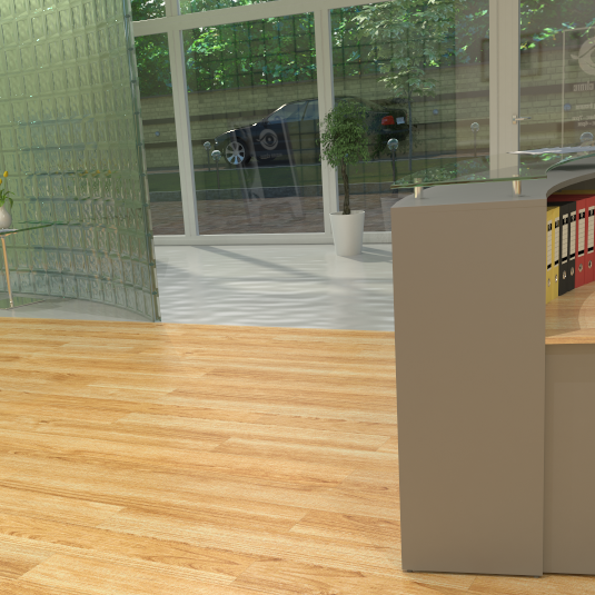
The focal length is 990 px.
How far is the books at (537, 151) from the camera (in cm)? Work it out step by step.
Edges: (508, 152), (571, 150)
Actual size ≈ 21.7 cm
Size in pixels = √((571 - 508)² + (152 - 150)²) = 63 px
Depth = focal length · actual size / size in pixels = 990 · 21.7 / 63 = 341.0 cm
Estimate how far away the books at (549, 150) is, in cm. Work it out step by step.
Edges: (520, 152), (572, 152)
Actual size ≈ 18.1 cm
Size in pixels = 572 - 520 = 52 px
Depth = focal length · actual size / size in pixels = 990 · 18.1 / 52 = 344.6 cm
